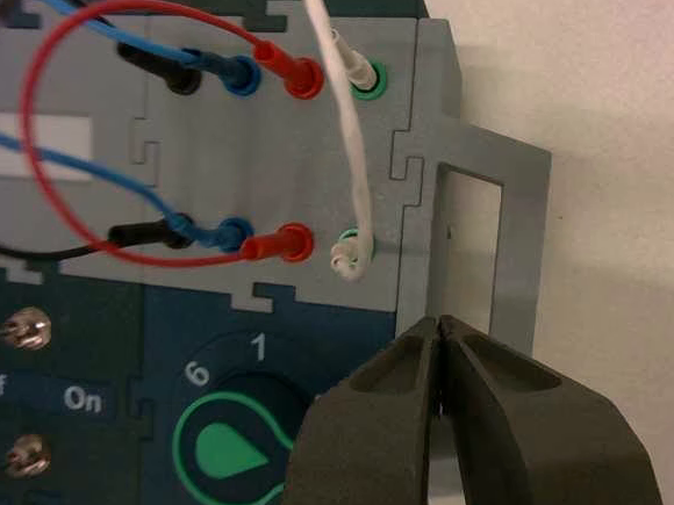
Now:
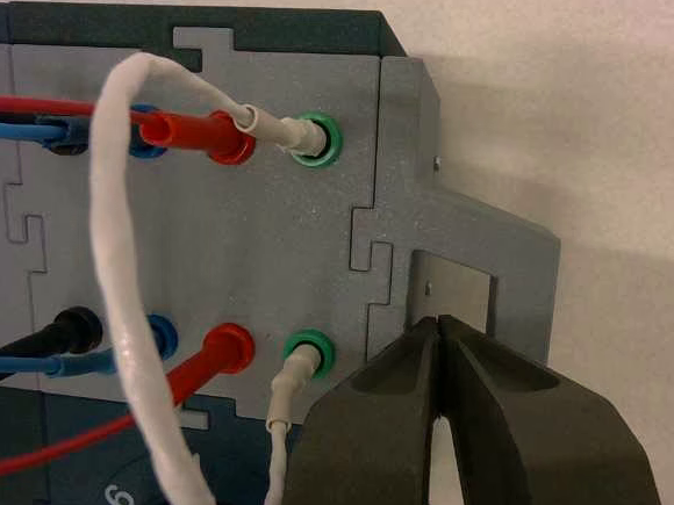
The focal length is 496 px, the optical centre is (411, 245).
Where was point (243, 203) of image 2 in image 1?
[311, 129]
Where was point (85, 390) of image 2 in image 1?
[178, 282]
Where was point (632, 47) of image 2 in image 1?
[619, 35]
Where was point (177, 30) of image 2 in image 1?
[270, 2]
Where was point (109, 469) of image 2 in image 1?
[191, 348]
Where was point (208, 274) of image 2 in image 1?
[281, 185]
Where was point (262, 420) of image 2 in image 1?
[318, 303]
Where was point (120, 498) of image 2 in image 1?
[197, 373]
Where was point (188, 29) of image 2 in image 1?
[278, 1]
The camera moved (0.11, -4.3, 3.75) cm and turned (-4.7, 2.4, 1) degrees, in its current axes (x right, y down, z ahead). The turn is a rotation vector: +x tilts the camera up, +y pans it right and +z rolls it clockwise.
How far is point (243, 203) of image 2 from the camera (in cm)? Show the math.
In image 1: (311, 129)
Lens distortion: small
With the camera's turn undone = (311, 129) rotated by (4.7, -2.4, -1) degrees = (284, 86)
Parallax in y = 86 - 203 = -117 px
Pixels from centre = 86 - 245 = -159 px
Depth = (focal length × move down - pixels from centre × move ahead) / parallax = (496 × (-4.3) - (-159) × 3.75) / (-117) = (-2132.8 - (-596.25)) / (-117) = -1536.55 / (-117) = 13.1 cm
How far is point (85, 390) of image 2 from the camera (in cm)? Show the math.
In image 1: (178, 282)
Lens distortion: small
With the camera's turn undone = (178, 282) rotated by (4.7, -2.4, -1) degrees = (153, 246)
Parallax in y = 246 - 390 = -144 px
Pixels from centre = 246 - 245 = 1 px
Depth = (focal length × move down - pixels from centre × move ahead) / parallax = (496 × (-4.3) - 1 × 3.75) / (-144) = (-2132.8 - 3.75) / (-144) = -2136.55 / (-144) = 14.8 cm
